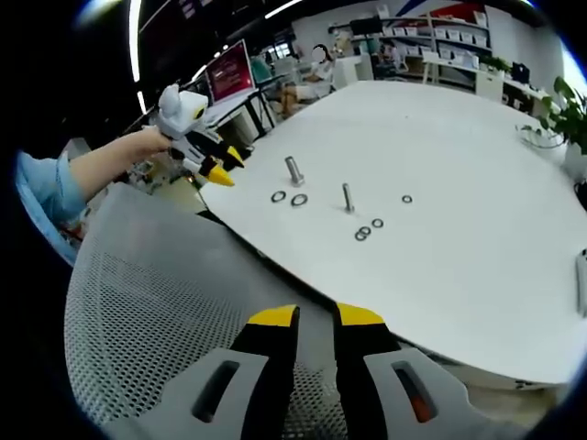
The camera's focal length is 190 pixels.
What's the front-to-back distance from the spot at pixel <227, 357> to the spot at pixel <296, 232>, relative to the camera?
A: 28 centimetres
B: 50 centimetres
=> A
Give the depth of the spot at pixel <242, 141> relative to the camera.
A: 227 centimetres
B: 83 centimetres
C: 137 centimetres
=> A
Give me the range from the camera to the spot at pixel <371, 72>.
A: 300 centimetres
B: 169 centimetres
=> A
I want to know how far the spot at pixel <184, 93> is from the camera.
A: 41 centimetres
B: 21 centimetres
=> B
Let me know the depth of the spot at pixel <404, 247>.
A: 121 centimetres
B: 26 centimetres
C: 56 centimetres
=> B
